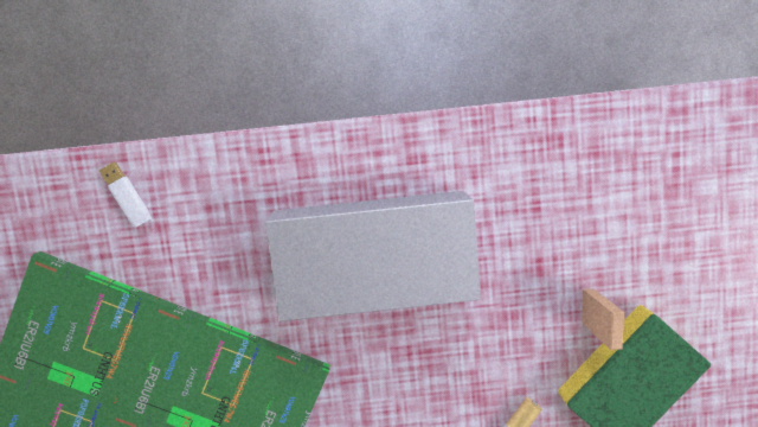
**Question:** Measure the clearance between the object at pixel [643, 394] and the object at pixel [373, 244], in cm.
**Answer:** roughly 10.8cm

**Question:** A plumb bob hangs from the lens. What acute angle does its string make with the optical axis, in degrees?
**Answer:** roughly 10 degrees

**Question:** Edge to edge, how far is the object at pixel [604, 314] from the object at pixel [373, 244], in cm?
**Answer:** roughly 8.5cm

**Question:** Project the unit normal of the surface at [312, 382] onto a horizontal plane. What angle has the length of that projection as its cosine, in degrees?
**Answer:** roughly 90 degrees

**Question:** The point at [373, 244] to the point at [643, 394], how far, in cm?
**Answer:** roughly 22.7cm

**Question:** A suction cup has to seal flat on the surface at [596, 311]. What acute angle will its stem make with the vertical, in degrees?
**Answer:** roughly 90 degrees

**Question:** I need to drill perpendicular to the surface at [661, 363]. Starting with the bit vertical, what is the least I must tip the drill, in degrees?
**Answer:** roughly 0 degrees

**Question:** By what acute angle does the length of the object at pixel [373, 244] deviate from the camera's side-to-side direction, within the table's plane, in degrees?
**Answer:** roughly 6 degrees

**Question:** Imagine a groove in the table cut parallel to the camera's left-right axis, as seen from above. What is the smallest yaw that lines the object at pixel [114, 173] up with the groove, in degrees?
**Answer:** roughly 61 degrees

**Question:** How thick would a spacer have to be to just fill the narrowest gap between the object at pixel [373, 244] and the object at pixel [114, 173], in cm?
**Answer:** roughly 8.5cm

